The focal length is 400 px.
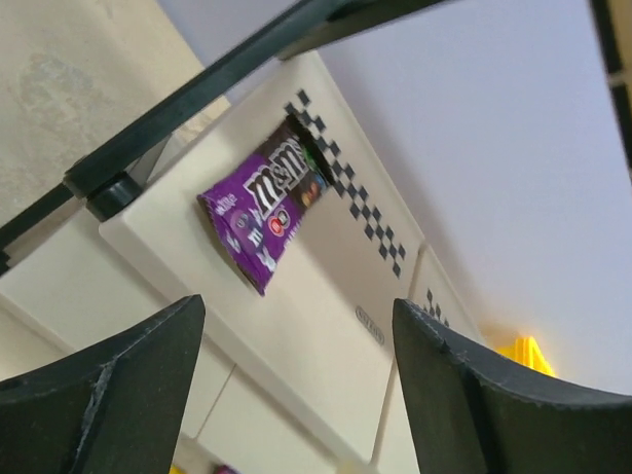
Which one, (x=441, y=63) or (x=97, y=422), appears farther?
(x=441, y=63)

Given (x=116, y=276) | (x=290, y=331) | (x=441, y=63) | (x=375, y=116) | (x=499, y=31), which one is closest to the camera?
(x=290, y=331)

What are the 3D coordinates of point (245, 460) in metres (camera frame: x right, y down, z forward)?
(-0.078, 0.245, 0.434)

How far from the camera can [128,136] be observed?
0.585 ft

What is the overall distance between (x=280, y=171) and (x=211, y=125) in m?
0.049

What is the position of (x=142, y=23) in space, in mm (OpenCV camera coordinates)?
(-214, -263, 493)

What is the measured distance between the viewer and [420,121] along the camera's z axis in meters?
0.513

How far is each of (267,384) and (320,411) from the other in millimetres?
41

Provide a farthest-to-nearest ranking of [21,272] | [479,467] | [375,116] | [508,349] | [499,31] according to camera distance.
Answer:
[508,349], [375,116], [499,31], [21,272], [479,467]

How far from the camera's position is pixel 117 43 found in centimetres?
46.0

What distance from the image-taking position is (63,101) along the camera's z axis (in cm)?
39.9

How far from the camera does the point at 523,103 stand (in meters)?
0.455

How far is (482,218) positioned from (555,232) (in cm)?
9.6

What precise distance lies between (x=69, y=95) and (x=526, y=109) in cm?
49.5

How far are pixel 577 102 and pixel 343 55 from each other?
27.1 centimetres

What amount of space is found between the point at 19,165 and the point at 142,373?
1.165 feet

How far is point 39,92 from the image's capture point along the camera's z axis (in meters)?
0.383

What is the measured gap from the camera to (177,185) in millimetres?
203

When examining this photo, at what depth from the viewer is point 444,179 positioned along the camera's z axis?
55.1 centimetres

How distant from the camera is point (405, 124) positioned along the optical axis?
0.524 metres

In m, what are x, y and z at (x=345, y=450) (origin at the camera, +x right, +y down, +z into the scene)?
(0.020, 0.143, 0.264)

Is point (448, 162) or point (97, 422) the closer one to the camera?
point (97, 422)

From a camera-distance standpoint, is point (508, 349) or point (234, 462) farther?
point (508, 349)
